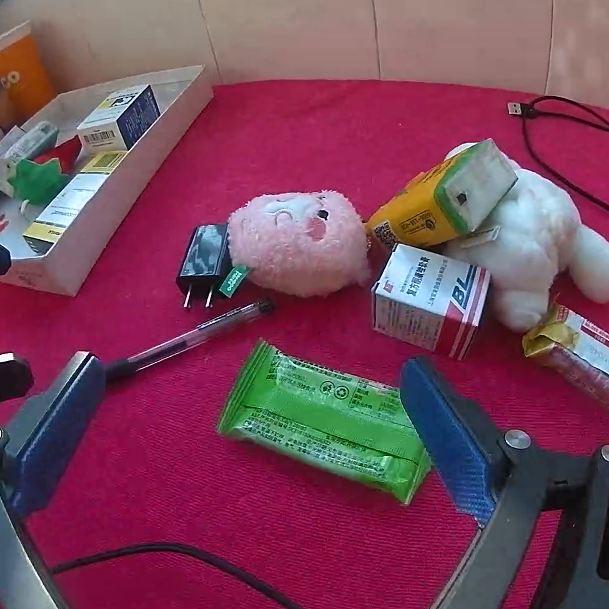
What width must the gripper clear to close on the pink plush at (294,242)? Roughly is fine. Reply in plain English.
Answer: Somewhere near 3in.
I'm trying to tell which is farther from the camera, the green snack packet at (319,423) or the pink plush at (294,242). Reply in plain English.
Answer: It would be the pink plush.
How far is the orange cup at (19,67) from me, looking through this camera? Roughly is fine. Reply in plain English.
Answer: That's 17in.
